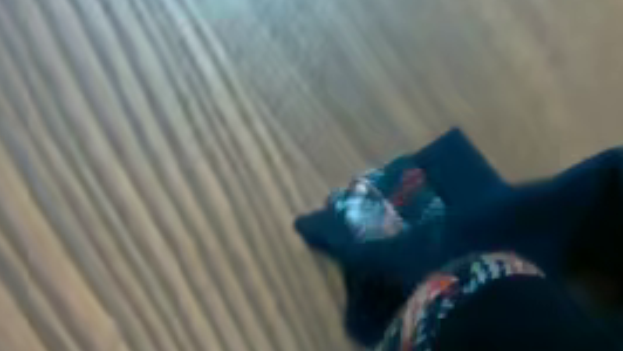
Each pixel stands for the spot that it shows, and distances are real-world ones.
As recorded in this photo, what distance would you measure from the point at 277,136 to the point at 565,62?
0.325ft

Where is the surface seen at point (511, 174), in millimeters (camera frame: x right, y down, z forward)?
(68, 0, 251)

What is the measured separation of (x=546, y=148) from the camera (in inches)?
9.86

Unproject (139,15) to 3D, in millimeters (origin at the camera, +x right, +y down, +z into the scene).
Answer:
(-51, -49, 246)

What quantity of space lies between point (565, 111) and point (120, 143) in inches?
5.64

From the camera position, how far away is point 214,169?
0.251 meters

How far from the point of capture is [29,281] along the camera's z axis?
0.837ft

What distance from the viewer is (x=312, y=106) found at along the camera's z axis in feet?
0.816

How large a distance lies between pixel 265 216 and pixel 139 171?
40mm

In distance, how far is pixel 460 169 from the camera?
24.6cm

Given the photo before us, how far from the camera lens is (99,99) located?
0.249 m

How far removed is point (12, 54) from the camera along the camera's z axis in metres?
0.248

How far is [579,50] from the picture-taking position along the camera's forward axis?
0.247 metres

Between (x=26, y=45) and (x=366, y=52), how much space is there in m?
0.101

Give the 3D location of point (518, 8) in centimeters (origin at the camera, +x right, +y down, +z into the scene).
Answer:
(6.9, -5.6, 24.5)

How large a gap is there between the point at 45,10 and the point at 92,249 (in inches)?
2.89

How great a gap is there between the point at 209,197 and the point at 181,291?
0.031 metres

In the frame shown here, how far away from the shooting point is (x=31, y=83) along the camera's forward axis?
24.8cm
